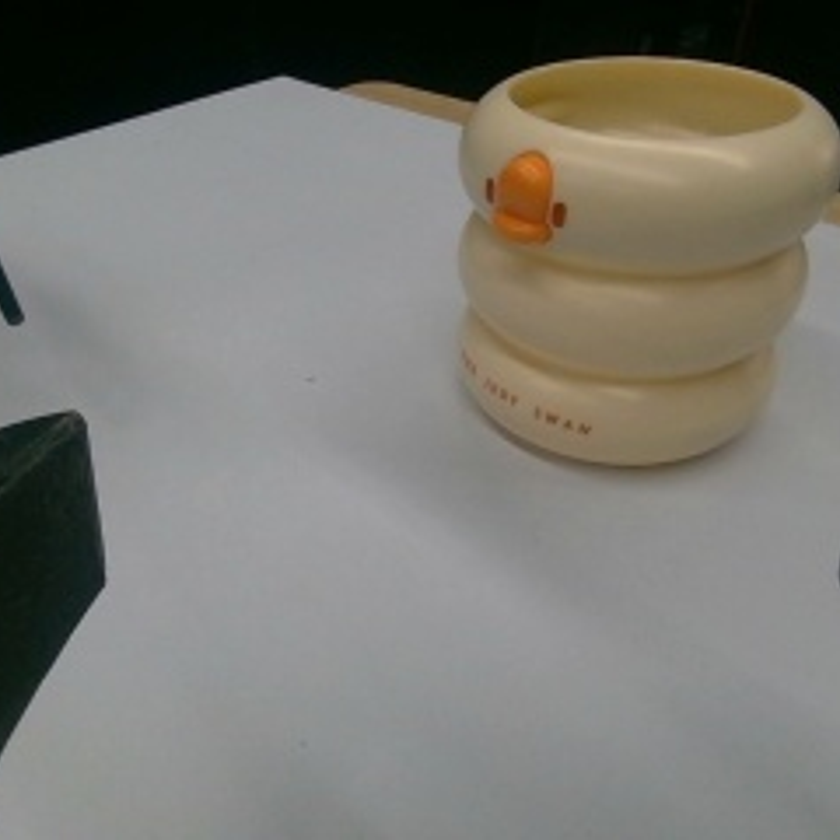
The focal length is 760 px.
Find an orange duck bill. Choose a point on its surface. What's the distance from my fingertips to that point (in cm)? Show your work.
Where the fingertips would meet: pixel (468, 464), depth: about 11.2 cm
Orange duck bill: pixel (526, 201), depth: about 18.5 cm
Ahead = object depth - fingertip depth = 18.5 - 11.2 = 7.3 cm
Right of the fingertips: about 2.0 cm
Down from the fingertips: about -6.0 cm
Distance = sqrt(ahead^2 + right^2 + down^2) = sqrt(7.3^2 + 2.0^2 + (-6.0)^2) = 9.7 cm
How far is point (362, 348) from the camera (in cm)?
29.3
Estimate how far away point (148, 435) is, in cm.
25.4
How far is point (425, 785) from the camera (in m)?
0.160
